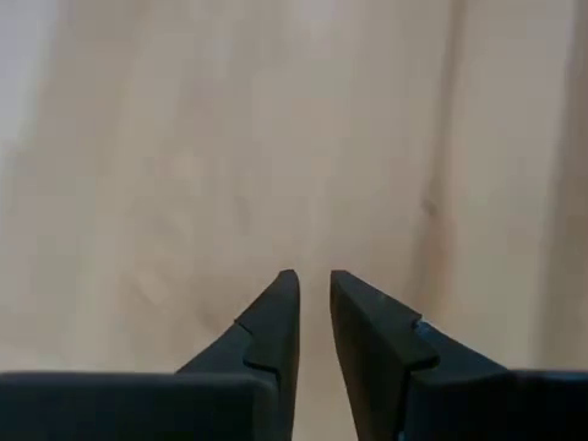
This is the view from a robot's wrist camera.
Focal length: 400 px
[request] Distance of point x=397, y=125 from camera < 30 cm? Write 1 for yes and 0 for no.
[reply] 1
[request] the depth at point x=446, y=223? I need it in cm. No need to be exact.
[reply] The camera depth at point x=446, y=223 is 16 cm.
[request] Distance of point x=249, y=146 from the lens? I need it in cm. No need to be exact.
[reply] From the viewpoint of this photo, point x=249, y=146 is 18 cm away.
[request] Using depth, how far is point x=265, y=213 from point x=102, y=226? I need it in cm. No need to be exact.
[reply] The Euclidean distance from point x=265, y=213 to point x=102, y=226 measures 8 cm.
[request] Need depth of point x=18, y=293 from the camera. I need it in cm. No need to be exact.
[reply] Point x=18, y=293 appears at a camera distance of 18 cm.
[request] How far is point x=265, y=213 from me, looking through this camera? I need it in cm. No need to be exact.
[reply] From where the picture was taken, point x=265, y=213 is about 17 cm away.
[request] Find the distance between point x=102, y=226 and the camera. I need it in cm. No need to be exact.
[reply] The range from the camera to point x=102, y=226 is 18 cm.
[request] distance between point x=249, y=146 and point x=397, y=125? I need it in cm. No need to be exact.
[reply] The distance of point x=249, y=146 from point x=397, y=125 is about 6 cm.
